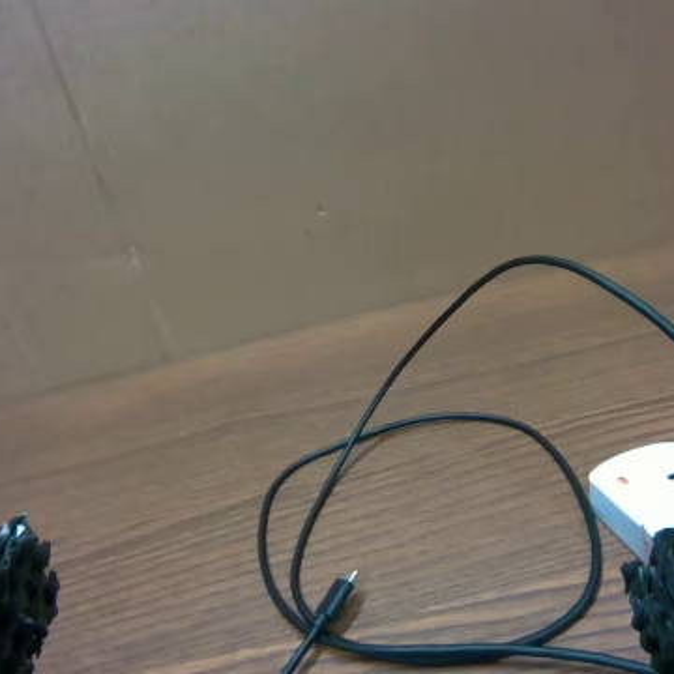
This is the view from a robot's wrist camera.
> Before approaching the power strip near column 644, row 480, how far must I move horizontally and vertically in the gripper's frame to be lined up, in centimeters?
To line the gripper up with the power strip near column 644, row 480 in its own frame, it should move 14.7 cm to the right and 12.5 cm down.
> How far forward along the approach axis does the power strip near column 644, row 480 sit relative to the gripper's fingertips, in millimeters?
Along the tool axis, the power strip near column 644, row 480 sits beyond the tool tip by 179 mm.
